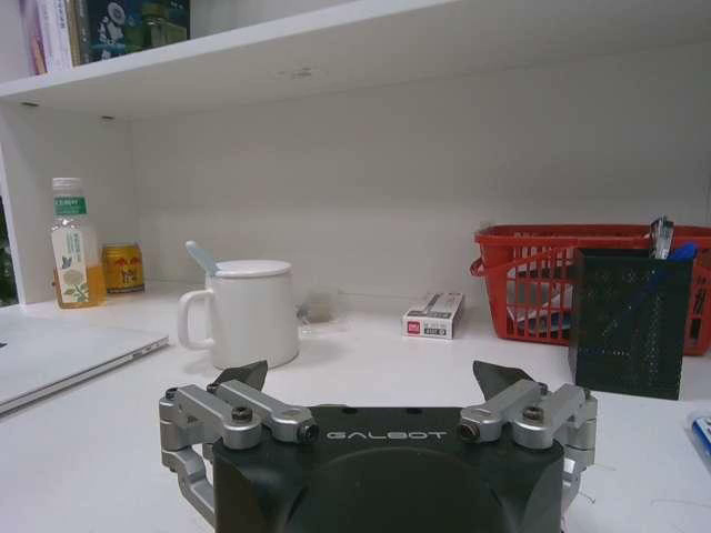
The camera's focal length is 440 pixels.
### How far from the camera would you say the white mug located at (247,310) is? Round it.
The camera is 40 cm from the white mug located at (247,310).

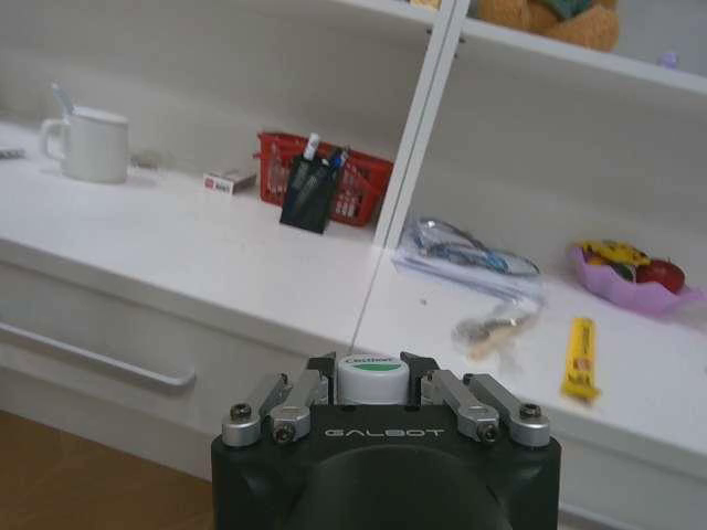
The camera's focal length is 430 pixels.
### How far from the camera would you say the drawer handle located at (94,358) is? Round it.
The camera is 40 cm from the drawer handle located at (94,358).

